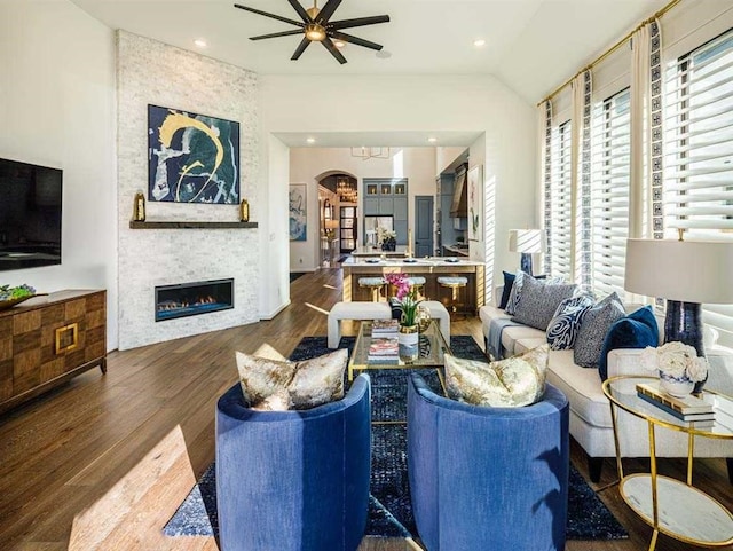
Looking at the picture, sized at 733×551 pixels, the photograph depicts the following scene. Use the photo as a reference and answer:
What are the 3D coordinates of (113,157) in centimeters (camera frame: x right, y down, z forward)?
(-300, -140, 499)

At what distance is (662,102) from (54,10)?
18.1ft

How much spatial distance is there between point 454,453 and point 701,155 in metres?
2.83

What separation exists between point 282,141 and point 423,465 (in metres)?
6.20

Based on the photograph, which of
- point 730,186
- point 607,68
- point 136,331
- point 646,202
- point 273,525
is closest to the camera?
point 273,525

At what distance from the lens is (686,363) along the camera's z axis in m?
1.80

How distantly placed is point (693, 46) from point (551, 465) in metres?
3.20

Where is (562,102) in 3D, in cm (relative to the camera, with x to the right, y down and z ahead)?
(258, -227, 551)

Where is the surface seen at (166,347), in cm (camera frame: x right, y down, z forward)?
(-246, 89, 517)

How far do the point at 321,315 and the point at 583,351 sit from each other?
186 inches

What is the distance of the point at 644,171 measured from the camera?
350 centimetres

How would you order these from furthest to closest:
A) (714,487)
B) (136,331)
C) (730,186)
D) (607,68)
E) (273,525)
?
(136,331) > (607,68) > (730,186) > (714,487) > (273,525)

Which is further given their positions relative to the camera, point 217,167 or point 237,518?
point 217,167

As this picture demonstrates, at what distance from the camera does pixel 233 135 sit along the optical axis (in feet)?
19.7

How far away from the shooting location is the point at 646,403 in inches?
75.7

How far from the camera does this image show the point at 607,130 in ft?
14.1

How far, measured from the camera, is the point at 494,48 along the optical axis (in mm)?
5410

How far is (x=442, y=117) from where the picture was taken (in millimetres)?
6375

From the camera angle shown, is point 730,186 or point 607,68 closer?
point 730,186

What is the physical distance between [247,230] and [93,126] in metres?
2.28

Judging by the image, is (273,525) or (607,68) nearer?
(273,525)

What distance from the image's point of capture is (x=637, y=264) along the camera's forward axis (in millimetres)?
2236

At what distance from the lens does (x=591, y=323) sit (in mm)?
2891
